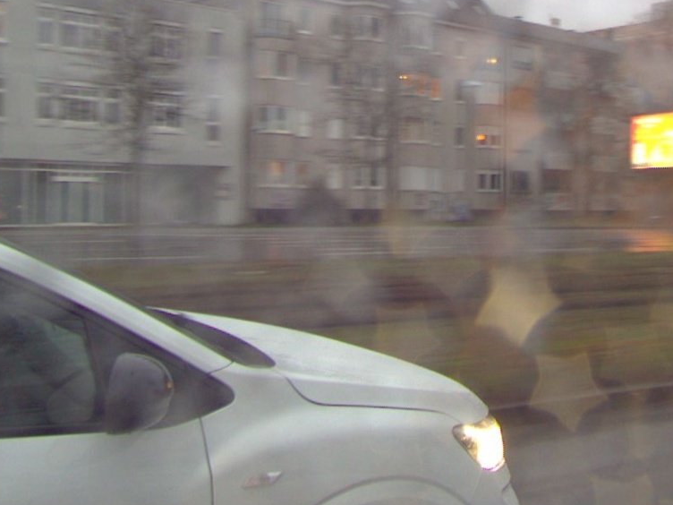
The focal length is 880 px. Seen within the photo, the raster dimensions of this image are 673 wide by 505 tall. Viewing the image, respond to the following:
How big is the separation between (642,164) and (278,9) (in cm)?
2150

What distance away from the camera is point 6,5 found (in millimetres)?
38374

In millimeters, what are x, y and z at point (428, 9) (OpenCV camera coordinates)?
(5825, -14867, 55130)

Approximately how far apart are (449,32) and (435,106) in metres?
4.97

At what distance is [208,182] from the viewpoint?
4683cm

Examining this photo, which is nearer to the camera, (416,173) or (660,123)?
(660,123)

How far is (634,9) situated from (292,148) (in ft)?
85.5

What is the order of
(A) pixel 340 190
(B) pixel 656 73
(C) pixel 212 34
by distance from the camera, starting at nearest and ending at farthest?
(C) pixel 212 34
(A) pixel 340 190
(B) pixel 656 73

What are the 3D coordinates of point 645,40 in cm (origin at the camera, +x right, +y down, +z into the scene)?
(2080, -1371, 5834)

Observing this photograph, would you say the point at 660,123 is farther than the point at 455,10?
No

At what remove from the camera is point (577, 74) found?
133 ft

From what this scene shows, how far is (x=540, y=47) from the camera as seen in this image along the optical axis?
66.3 metres

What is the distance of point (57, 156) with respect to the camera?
4043cm

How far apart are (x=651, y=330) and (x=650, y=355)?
3.23 ft

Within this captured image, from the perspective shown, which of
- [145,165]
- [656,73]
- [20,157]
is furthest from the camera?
[656,73]

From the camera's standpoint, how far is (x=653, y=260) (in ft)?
56.6

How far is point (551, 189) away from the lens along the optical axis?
215 ft

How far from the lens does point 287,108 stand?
49073 mm

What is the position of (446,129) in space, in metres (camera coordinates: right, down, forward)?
(7.32, -7.98, 58.46)

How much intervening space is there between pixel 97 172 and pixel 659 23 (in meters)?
39.7

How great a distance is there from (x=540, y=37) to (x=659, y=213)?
2314cm

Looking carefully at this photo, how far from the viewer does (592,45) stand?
225ft

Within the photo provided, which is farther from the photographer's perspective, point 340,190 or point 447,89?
point 447,89
